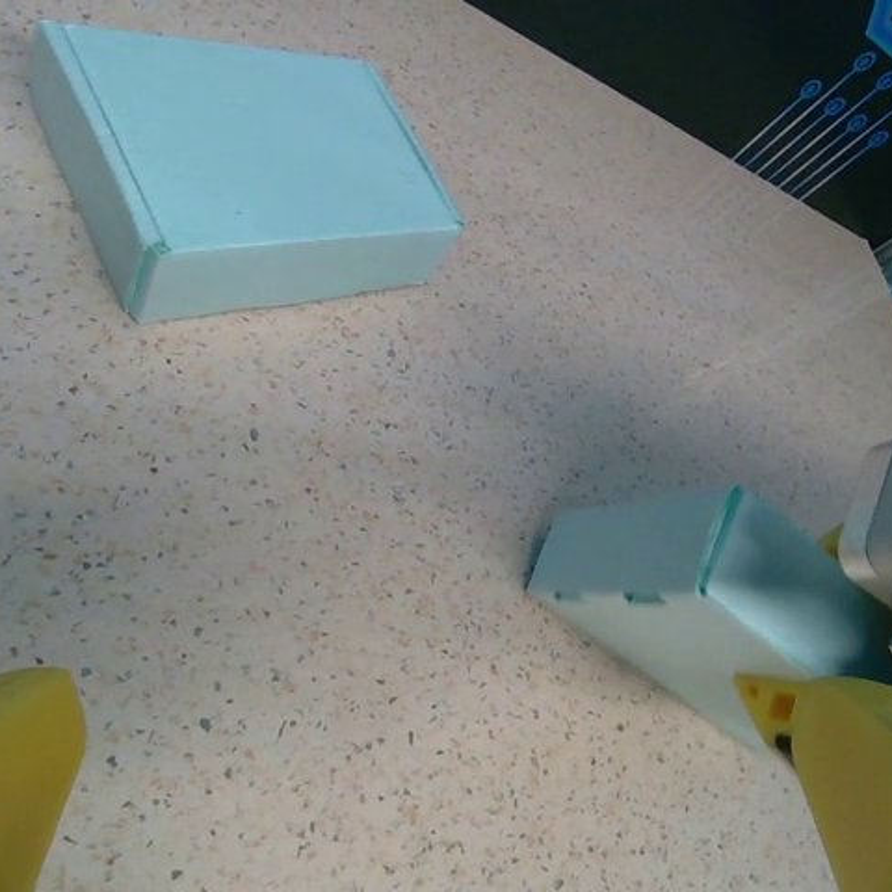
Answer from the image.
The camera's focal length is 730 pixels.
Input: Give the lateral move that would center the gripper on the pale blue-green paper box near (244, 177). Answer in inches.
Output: left: 3.0
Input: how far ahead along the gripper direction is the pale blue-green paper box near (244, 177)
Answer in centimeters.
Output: 22.3
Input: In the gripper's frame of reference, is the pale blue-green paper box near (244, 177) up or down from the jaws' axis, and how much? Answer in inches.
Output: up: 1.5
